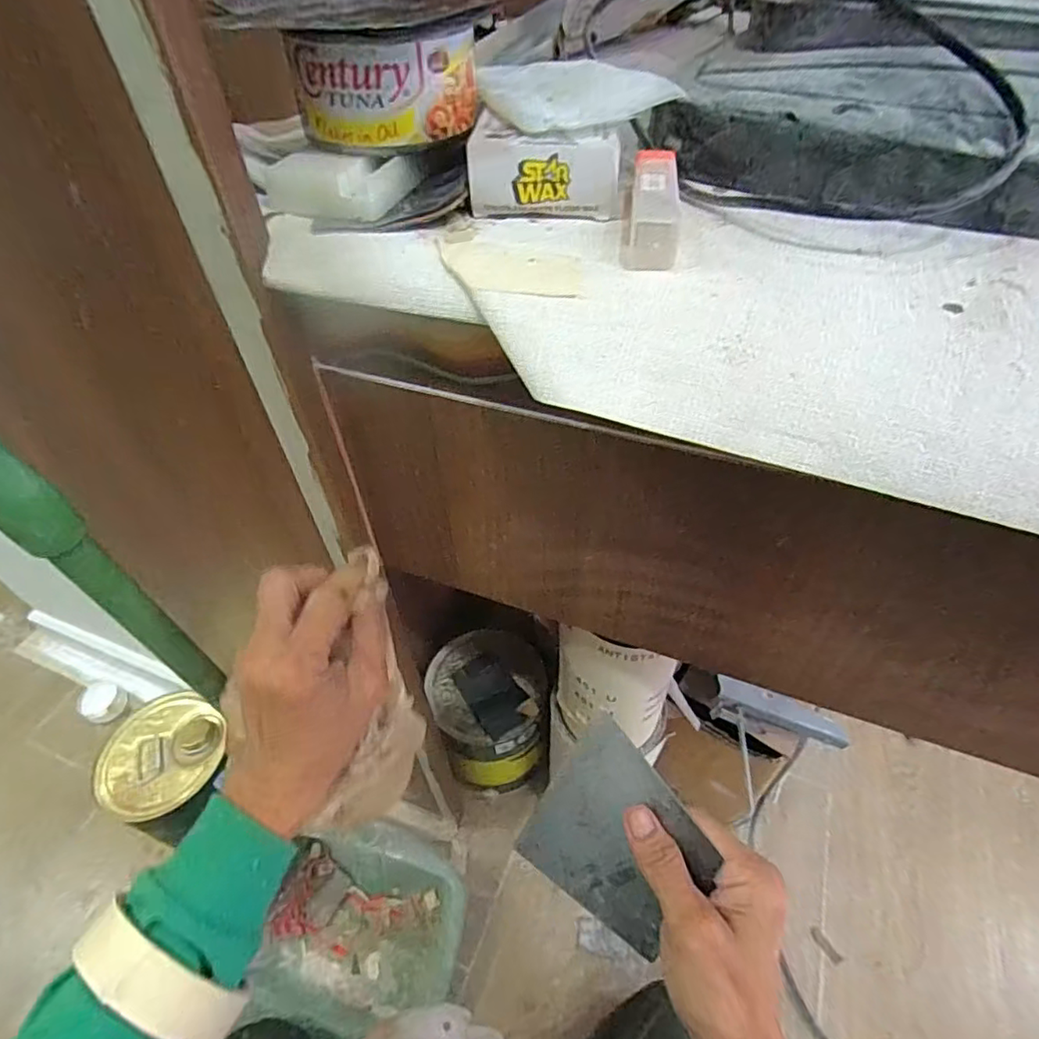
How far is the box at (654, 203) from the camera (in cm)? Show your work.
Edge pixels: (657, 149), (647, 271)
True size ≈ 5.0 cm
Size in pixels = √((657 - 647)² + (271 - 149)²) = 122 px
Focal length ≈ 590 px
Depth = focal length · true size / size in pixels = 590 · 5.0 / 122 = 24.2 cm
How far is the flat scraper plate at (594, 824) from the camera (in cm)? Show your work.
Edge pixels: (561, 763), (713, 891)
True size ≈ 11.4 cm
Size in pixels = √((713 - 561)² + (891 - 763)²) = 199 px
Depth = focal length · true size / size in pixels = 590 · 11.4 / 199 = 33.8 cm
